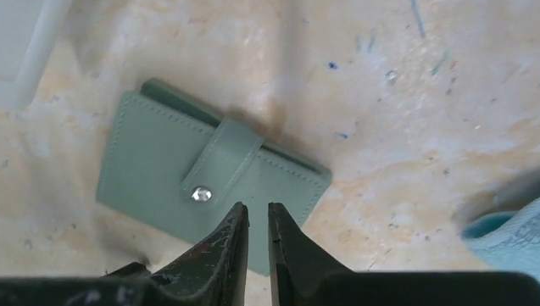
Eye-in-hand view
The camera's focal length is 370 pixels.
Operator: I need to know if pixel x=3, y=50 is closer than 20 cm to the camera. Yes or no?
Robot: yes
